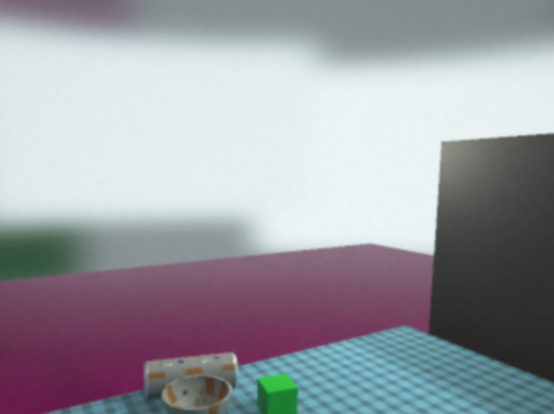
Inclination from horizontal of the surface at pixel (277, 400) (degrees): 89 deg
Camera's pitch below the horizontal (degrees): 4 deg
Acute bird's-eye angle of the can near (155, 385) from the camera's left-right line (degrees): 17 deg
